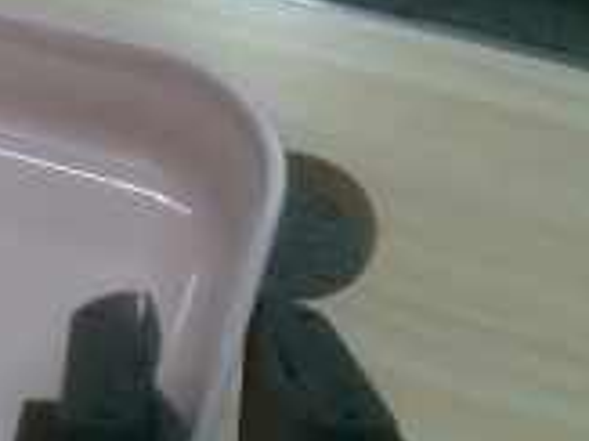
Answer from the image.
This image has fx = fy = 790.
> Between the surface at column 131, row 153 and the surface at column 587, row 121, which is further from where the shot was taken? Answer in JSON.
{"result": "surface at column 587, row 121"}
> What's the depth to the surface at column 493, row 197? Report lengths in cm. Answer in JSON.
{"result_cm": 25.4}
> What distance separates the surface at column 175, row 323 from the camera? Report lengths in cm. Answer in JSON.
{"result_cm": 14.9}
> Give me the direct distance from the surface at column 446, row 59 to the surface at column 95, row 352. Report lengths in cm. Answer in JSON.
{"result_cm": 21.6}
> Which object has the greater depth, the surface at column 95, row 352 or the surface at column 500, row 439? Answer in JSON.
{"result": "surface at column 500, row 439"}
